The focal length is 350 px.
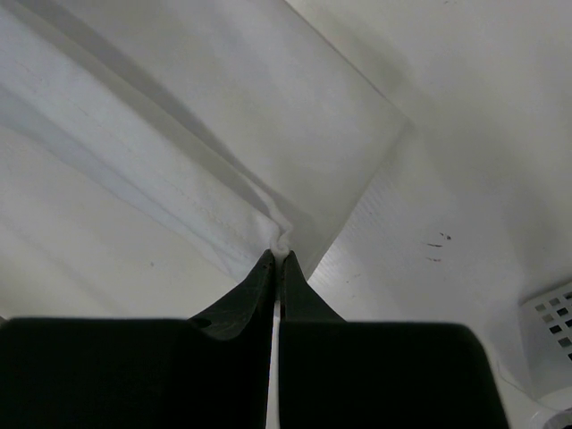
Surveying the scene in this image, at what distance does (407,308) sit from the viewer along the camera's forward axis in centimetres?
30.5

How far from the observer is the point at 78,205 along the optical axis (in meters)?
0.286

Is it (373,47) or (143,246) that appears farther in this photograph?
(143,246)

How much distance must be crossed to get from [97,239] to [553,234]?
0.365 metres

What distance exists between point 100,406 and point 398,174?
23.7 centimetres

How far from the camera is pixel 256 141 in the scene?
0.238 meters

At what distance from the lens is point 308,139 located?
23.6 cm

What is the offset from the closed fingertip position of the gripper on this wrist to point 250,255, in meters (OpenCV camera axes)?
(-0.025, 0.012, 0.102)

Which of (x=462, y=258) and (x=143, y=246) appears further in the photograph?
(x=143, y=246)

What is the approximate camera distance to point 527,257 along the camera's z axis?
26.7 centimetres

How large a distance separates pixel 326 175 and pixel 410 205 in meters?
0.067

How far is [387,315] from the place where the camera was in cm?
31.1

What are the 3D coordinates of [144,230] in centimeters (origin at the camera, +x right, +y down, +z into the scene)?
(-12.5, 1.5, 29.1)

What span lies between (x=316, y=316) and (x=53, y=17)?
0.246 meters

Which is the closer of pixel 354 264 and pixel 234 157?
pixel 234 157

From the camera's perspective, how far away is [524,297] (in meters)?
0.286

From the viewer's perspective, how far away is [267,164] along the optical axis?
0.244m

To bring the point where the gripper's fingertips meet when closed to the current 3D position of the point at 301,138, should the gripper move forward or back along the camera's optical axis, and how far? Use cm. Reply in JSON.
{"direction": "forward", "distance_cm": 8.7}

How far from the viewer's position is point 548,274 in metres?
0.273

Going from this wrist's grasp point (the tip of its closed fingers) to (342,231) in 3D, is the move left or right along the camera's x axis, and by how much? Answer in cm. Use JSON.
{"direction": "right", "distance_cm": 4.4}

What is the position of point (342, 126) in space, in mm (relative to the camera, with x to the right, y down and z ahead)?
(32, -56, 230)

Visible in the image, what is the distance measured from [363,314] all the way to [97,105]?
0.864 ft

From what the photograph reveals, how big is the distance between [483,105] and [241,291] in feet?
0.655

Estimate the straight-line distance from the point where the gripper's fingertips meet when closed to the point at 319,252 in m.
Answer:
0.119

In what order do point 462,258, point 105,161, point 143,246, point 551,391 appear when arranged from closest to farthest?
1. point 551,391
2. point 105,161
3. point 462,258
4. point 143,246

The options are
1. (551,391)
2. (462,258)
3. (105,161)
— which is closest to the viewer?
(551,391)

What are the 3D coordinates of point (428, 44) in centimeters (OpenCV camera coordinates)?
(7.9, -9.8, 20.3)
